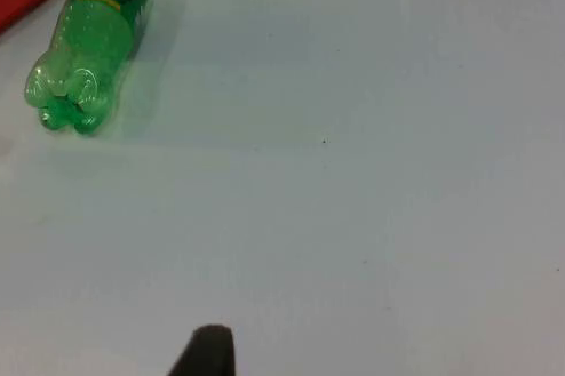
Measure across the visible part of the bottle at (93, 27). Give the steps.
Actual size ≈ 6.2 cm
Edge pixels: (61, 12), (135, 48)
Size in pixels = √((135 − 61)² + (48 − 12)²) = 82 px
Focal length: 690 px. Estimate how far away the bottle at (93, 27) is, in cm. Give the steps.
Depth = focal length × actual size ÷ size in pixels = 690 × 6.2 ÷ 82 = 52.2 cm
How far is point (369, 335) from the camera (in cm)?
42.1
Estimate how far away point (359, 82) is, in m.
0.57
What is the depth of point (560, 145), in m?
0.52
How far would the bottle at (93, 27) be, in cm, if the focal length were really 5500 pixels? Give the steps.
Depth = focal length × actual size ÷ size in pixels = 5500 × 6.2 ÷ 82 = 415.9 cm
